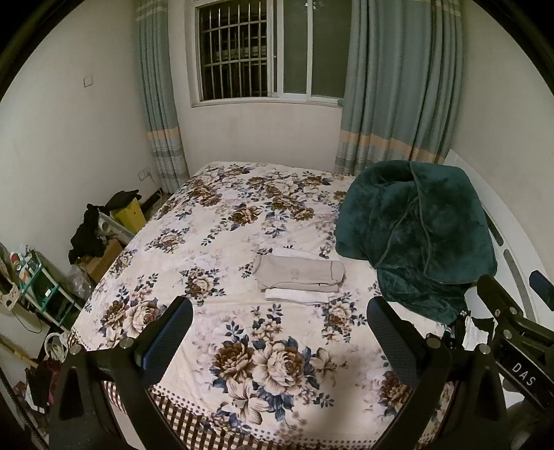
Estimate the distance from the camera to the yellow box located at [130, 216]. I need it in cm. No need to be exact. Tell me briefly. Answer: 144 cm, roughly.
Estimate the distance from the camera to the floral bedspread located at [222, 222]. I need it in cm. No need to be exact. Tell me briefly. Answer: 106 cm, roughly.
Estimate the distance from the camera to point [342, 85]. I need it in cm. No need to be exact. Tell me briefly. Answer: 126 cm, roughly.
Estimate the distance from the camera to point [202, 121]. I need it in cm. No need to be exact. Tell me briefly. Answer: 162 cm, roughly.
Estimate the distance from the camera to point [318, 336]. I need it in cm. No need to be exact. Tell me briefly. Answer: 66 cm, roughly.
